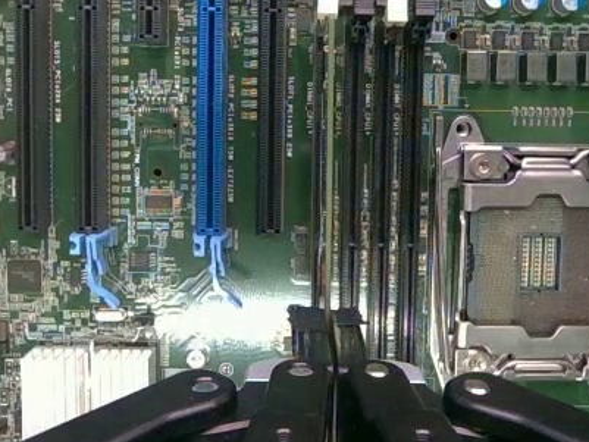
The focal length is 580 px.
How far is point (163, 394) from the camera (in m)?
0.100
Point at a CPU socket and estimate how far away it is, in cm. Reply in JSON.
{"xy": [541, 290], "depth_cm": 20.5}
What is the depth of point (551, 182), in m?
0.199
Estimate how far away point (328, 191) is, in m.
0.202
